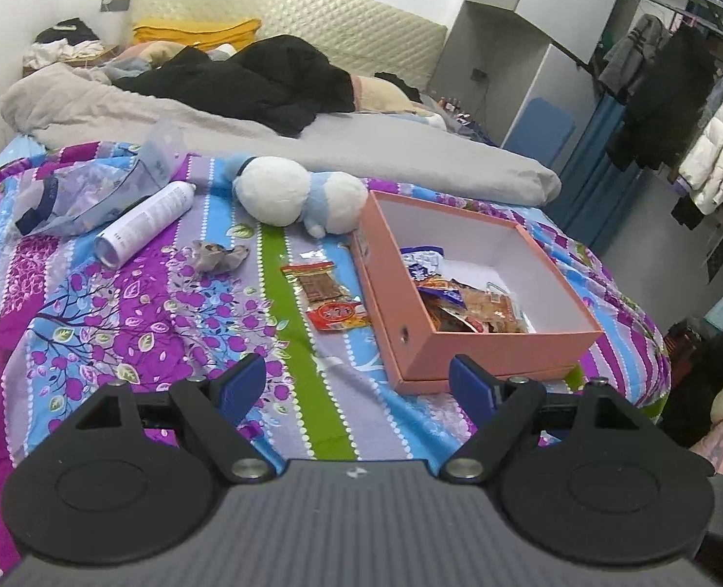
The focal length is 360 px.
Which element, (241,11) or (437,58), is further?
(437,58)

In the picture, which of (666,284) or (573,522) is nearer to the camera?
(573,522)

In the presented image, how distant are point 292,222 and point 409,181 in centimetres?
36.6

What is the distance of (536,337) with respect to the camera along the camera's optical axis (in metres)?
0.43

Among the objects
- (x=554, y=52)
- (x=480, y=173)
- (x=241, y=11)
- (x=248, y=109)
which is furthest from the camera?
(x=554, y=52)

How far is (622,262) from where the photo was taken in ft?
6.93

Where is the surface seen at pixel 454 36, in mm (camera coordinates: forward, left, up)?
(1810, -589, 1603)

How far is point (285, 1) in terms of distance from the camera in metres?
1.41

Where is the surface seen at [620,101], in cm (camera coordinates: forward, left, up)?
(132.7, -134.7, 96.8)

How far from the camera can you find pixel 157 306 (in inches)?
15.45

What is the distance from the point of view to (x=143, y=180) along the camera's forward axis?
45.7 centimetres

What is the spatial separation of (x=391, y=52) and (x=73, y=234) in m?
1.99

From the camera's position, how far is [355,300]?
0.55 m

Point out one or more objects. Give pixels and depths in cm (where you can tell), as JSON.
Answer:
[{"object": "grey duvet", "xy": [311, 140], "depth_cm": 81.8}, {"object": "pink open box", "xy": [500, 354], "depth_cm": 43.3}, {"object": "small grey crumpled wrapper", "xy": [219, 257], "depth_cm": 48.2}, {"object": "clear plastic bag", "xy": [92, 189]}, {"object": "white-and-blue plush toy", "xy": [301, 196], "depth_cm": 58.3}, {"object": "white spray can", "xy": [148, 221], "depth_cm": 46.4}]

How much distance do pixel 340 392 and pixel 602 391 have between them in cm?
36.5

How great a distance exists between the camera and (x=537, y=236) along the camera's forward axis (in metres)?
0.93

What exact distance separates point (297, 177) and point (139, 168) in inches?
10.31

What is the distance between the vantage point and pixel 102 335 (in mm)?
344
